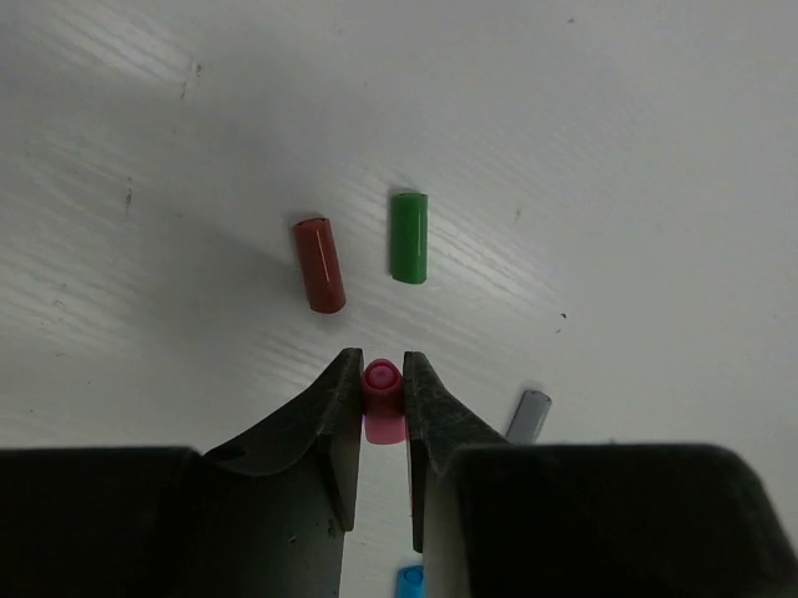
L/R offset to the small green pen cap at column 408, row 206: Right 0.8 centimetres.
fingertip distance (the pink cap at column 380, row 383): 1.3 centimetres.
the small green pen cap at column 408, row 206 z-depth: 16.4 centimetres.
